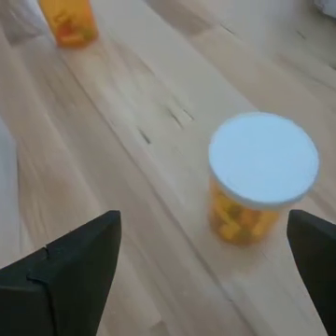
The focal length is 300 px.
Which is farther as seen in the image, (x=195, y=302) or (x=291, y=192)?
(x=195, y=302)

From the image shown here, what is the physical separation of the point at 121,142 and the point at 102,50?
0.340 feet

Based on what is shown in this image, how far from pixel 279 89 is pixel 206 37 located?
83 millimetres

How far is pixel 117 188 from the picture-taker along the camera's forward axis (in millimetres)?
194

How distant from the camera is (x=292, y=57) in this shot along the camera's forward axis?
24.6 centimetres

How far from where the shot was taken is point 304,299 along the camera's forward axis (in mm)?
153

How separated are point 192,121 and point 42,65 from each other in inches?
5.59

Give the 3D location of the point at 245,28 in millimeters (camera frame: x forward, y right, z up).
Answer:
(269, 70, 124)

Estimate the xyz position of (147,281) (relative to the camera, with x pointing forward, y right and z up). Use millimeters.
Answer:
(163, -11, -61)

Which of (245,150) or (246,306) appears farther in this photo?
(246,306)

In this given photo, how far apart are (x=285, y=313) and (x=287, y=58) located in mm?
193

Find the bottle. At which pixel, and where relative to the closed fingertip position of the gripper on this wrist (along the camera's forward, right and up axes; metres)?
[261,173], offset (0.014, 0.024, 0.018)

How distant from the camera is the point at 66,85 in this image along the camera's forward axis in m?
0.246

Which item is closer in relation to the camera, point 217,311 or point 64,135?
point 217,311

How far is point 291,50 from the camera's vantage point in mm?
250

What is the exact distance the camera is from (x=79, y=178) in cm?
20.0

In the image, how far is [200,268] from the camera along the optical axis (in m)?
0.165

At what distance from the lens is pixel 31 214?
0.621 feet
